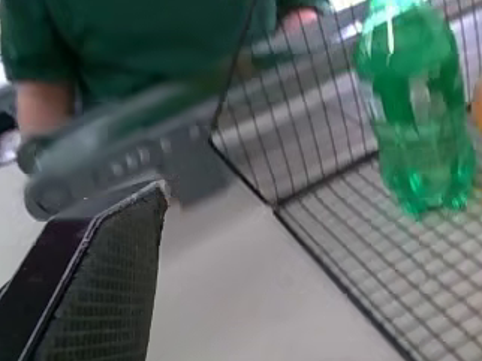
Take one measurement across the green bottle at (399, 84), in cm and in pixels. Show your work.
True size ≈ 5.7 cm
Opposite edges: (360, 91), (459, 74)
Size in the image = √((459 - 360)² + (91 - 74)²) = 100 px
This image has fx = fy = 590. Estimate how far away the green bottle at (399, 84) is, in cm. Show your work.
Distance from the camera = focal length · true size / size in the image = 590 · 5.7 / 100 = 33.6 cm
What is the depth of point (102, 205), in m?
0.08
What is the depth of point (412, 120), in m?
0.34
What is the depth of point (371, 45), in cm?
33.2
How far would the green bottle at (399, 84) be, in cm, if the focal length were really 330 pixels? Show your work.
Distance from the camera = focal length · true size / size in the image = 330 · 5.7 / 100 = 18.8 cm
